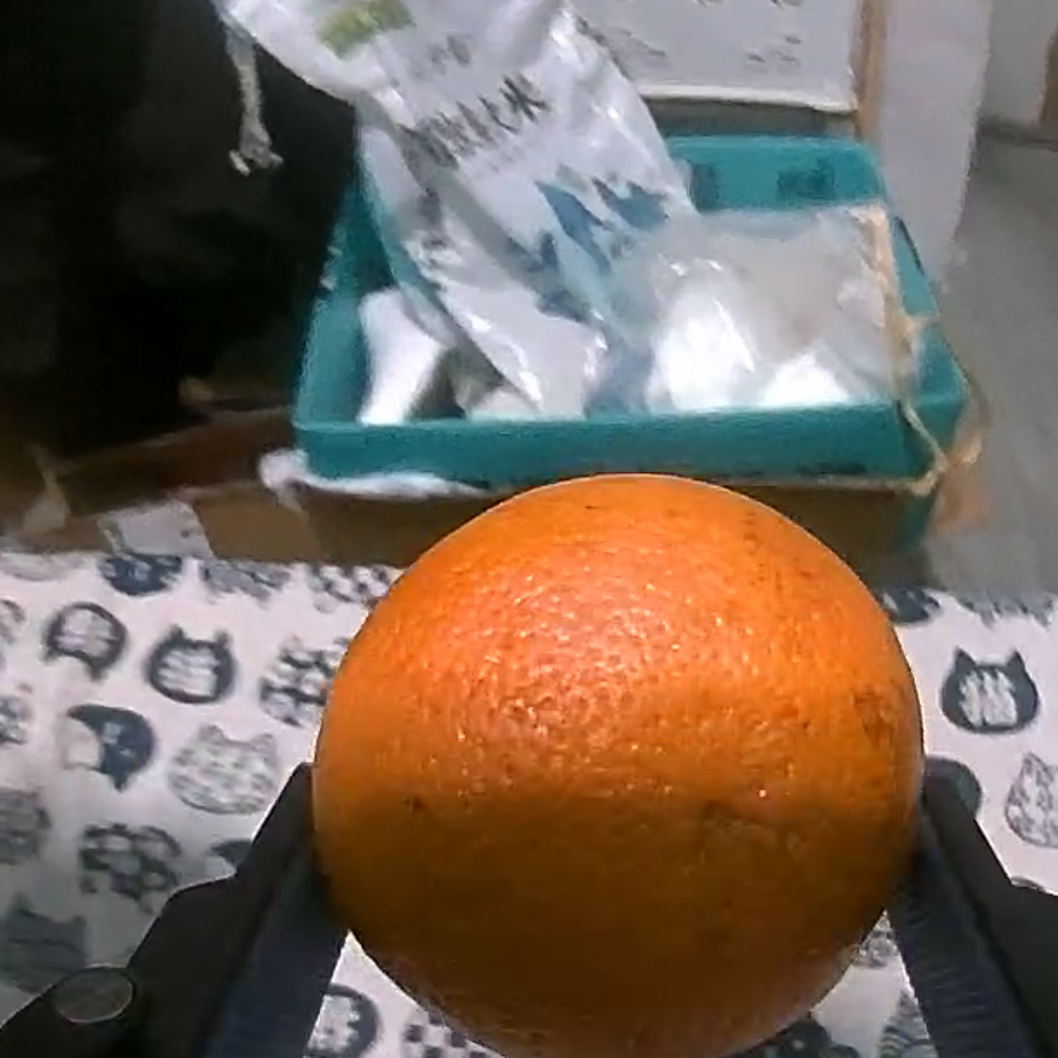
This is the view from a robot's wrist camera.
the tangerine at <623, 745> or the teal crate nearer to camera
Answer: tangerine
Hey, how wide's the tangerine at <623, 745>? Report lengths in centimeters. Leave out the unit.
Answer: 5.7
